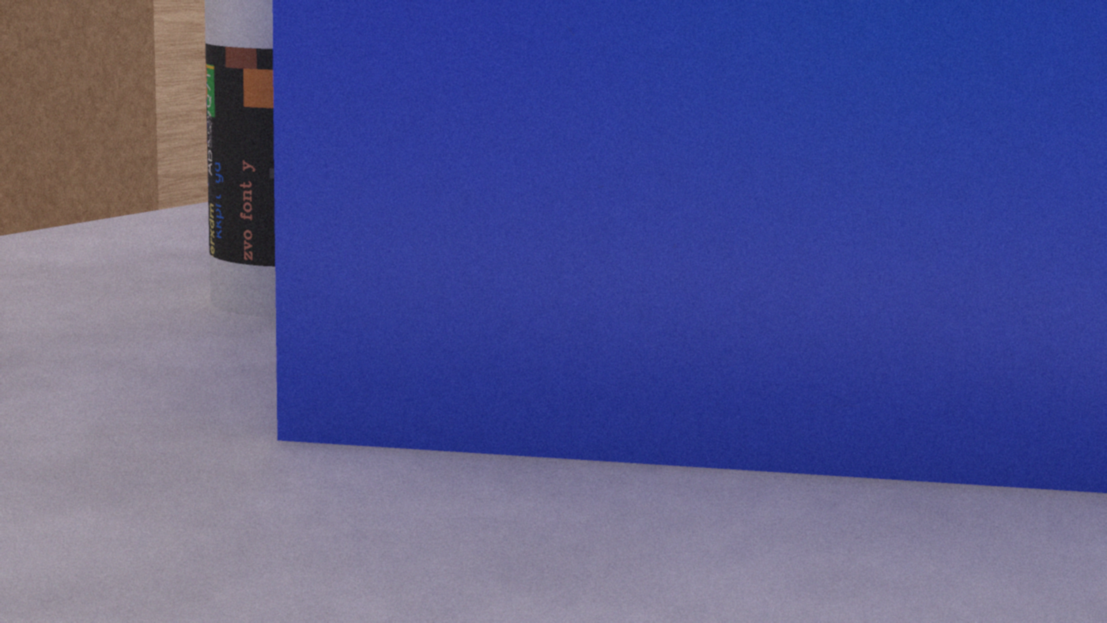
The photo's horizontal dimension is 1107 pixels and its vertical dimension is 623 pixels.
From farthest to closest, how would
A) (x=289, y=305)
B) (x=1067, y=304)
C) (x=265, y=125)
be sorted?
(x=265, y=125) → (x=289, y=305) → (x=1067, y=304)

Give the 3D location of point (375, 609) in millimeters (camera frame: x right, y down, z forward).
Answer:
(-30, 50, 291)

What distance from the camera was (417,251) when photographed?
36.9 cm

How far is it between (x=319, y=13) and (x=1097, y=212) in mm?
164

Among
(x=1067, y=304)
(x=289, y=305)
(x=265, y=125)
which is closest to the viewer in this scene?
(x=1067, y=304)

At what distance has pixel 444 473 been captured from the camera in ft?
1.194

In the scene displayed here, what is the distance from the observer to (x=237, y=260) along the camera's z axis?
503 millimetres

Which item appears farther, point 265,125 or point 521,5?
point 265,125

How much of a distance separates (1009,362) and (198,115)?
231.4 centimetres

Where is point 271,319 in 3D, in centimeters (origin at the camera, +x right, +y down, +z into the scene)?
(-8.1, 0.2, 50.0)

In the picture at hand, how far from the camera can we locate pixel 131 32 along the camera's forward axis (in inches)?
98.18

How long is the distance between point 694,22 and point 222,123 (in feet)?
0.627

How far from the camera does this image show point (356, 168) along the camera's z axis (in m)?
0.367

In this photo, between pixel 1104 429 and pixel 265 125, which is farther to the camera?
pixel 265 125

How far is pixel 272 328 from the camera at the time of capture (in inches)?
19.26

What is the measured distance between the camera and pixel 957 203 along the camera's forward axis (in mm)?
352

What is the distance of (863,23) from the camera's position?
34.7 centimetres

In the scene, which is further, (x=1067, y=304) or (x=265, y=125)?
(x=265, y=125)

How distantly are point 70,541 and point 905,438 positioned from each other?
0.169 meters

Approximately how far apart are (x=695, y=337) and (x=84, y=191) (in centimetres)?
236.3

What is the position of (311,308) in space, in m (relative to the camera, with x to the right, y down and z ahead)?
(-0.052, -0.001, 0.375)

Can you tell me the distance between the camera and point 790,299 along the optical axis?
0.361 metres

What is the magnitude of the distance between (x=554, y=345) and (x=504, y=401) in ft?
0.054
